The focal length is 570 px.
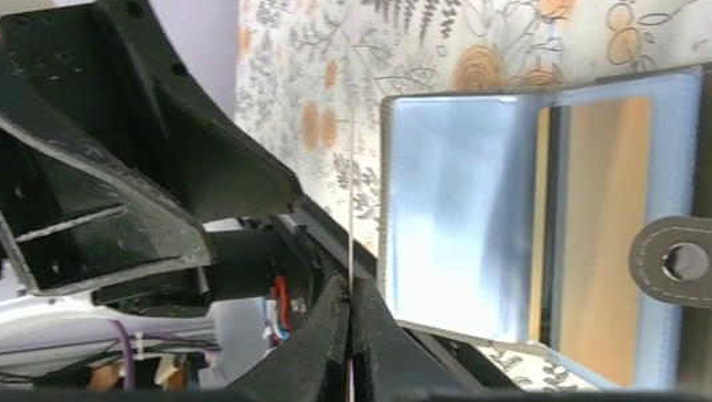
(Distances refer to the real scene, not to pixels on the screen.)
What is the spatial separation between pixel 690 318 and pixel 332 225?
0.291 meters

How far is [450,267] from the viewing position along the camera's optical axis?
0.232 metres

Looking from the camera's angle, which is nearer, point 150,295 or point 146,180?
point 146,180

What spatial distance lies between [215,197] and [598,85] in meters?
0.147

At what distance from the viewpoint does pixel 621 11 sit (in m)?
0.188

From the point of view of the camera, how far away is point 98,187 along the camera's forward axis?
0.618 ft

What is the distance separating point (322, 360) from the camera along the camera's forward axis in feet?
0.291

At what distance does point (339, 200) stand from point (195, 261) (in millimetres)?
234

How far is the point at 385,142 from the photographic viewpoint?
251 mm

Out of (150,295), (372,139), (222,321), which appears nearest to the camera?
(372,139)

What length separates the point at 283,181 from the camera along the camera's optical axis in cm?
20.6

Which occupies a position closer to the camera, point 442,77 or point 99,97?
point 99,97

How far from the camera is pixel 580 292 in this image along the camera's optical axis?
18.7 cm

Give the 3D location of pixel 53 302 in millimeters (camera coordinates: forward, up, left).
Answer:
(448, -80, 239)

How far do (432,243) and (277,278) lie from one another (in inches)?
11.36

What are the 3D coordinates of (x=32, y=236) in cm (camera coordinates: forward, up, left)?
(19.9, -1.2, 11.3)

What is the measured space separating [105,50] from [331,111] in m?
0.196

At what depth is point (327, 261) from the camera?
1.421 feet

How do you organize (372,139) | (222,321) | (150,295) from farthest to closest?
(222,321) > (150,295) > (372,139)

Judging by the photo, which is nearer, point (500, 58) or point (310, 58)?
point (500, 58)

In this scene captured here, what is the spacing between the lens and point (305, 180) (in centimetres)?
47.2

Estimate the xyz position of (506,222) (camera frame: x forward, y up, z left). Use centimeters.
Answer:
(21.8, -0.8, -5.7)

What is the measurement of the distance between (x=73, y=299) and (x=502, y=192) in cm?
36.3
